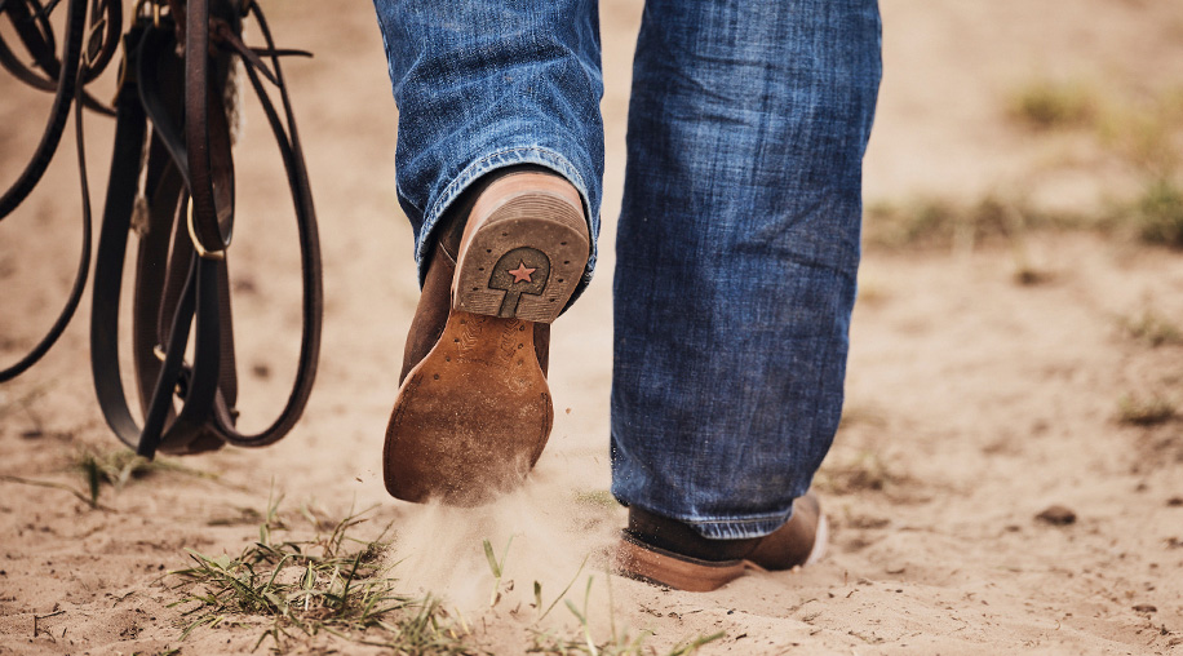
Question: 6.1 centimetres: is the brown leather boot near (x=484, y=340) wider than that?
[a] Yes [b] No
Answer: a

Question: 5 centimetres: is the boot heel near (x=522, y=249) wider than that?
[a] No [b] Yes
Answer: b

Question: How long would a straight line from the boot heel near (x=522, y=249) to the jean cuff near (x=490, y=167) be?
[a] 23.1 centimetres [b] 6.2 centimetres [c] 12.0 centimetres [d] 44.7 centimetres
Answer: b

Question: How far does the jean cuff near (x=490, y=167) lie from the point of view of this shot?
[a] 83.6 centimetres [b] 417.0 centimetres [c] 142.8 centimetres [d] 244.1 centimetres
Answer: a

